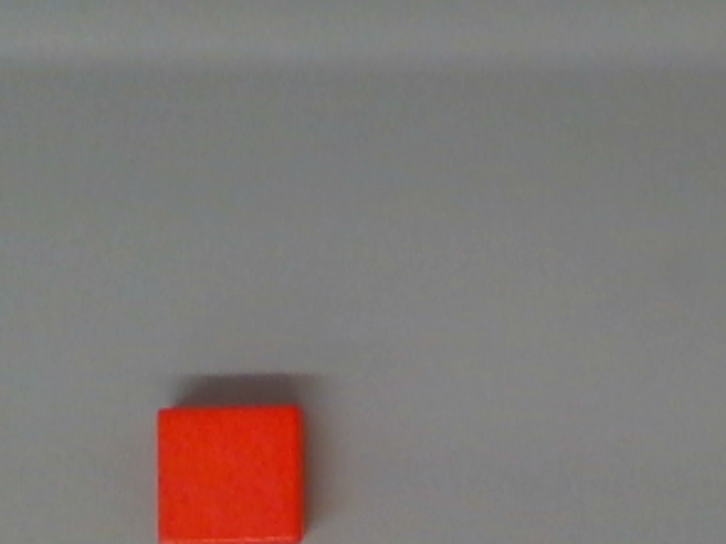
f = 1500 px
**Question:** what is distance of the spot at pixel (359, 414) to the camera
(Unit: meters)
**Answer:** 0.500 m

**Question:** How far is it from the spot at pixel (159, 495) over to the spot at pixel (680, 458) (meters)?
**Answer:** 0.170 m

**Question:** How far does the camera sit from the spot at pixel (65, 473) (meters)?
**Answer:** 0.503 m

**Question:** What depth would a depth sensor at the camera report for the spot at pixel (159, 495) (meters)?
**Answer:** 0.480 m

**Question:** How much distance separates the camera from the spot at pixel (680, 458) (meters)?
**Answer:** 0.494 m

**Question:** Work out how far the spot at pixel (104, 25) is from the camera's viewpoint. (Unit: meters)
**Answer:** 0.513 m

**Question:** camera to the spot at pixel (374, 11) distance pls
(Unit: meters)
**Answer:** 0.510 m

